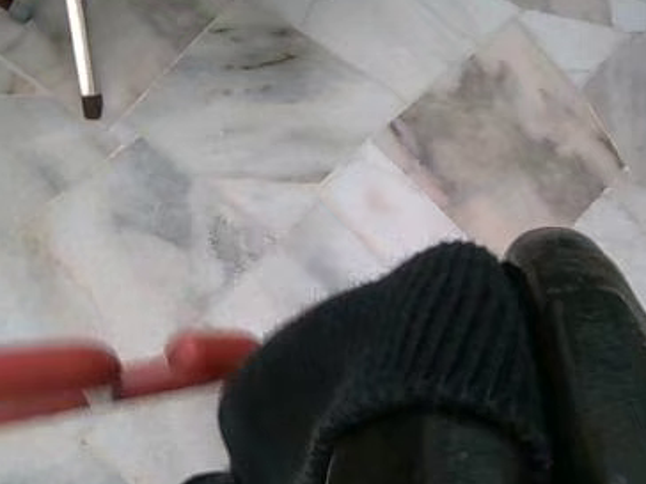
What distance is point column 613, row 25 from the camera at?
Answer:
117.8 cm
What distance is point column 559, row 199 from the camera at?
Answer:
98.8 cm
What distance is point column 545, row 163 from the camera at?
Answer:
102.1 cm
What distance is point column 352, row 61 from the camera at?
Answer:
111.0 cm
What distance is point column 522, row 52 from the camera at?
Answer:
113.7 cm
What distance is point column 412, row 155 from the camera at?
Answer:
102.3 cm
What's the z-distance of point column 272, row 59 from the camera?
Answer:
110.6 cm
